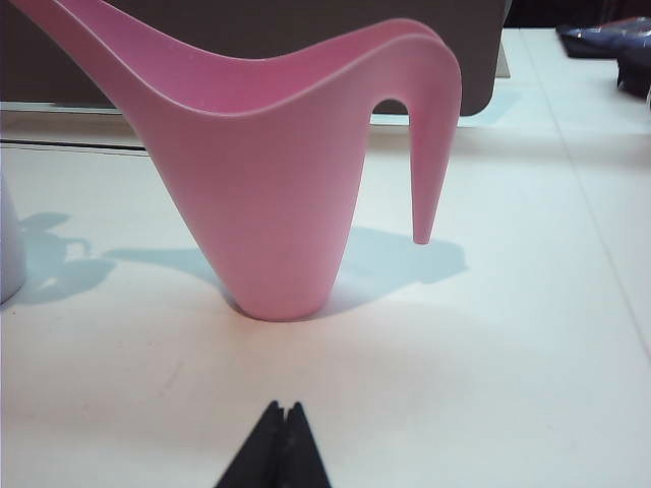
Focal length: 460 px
In this image, the depth of the point at (502, 257) is roughly 0.436 m.
The point at (427, 367) has a depth from the camera of 0.334 m.
The distance from the camera to the point at (548, 250) comes out to 0.442 m.
Along the camera's viewing axis, the point at (390, 391) is 0.319 m out.
Taking the point at (61, 370) as the reference, the point at (57, 53) is farther away by 0.409 m.
Looking through the camera, the point at (377, 255) is about 0.448 m away.
The distance separating the point at (390, 391) and the point at (57, 53) is roughly 0.775 m.
